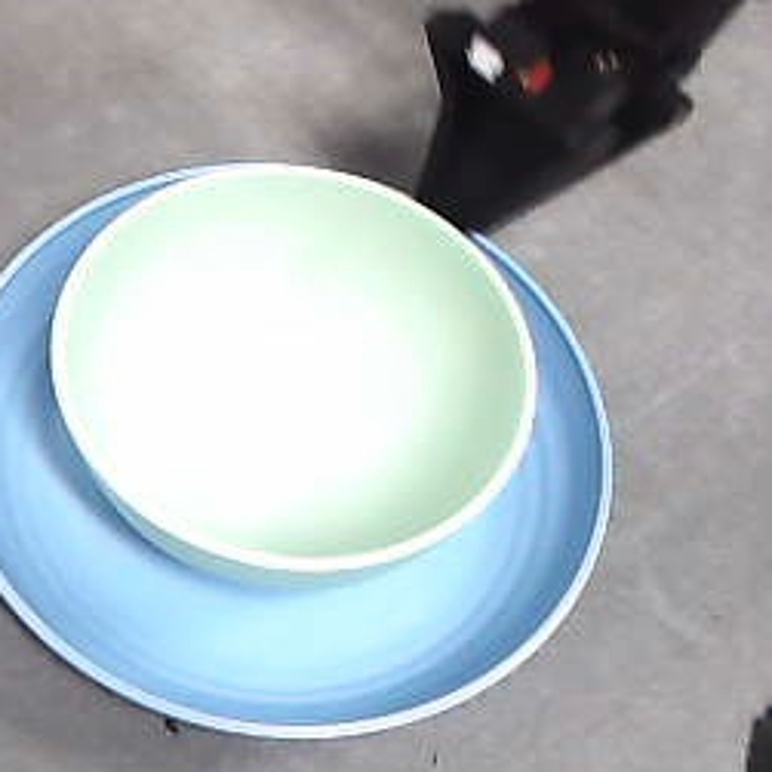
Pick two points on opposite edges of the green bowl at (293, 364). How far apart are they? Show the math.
Actual size ≈ 13.4 cm
Edges: (99, 480), (486, 259)
Size in pixels = √((486 - 99)² + (480 - 259)²) = 446 px
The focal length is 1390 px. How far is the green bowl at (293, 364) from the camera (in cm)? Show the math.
Depth = focal length · actual size / size in pixels = 1390 · 13.4 / 446 = 41.8 cm
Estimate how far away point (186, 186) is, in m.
0.418
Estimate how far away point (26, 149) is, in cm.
49.9
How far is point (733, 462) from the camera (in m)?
0.454
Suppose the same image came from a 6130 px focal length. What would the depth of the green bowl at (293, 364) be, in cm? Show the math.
Depth = focal length · actual size / size in pixels = 6130 · 13.4 / 446 = 184.2 cm
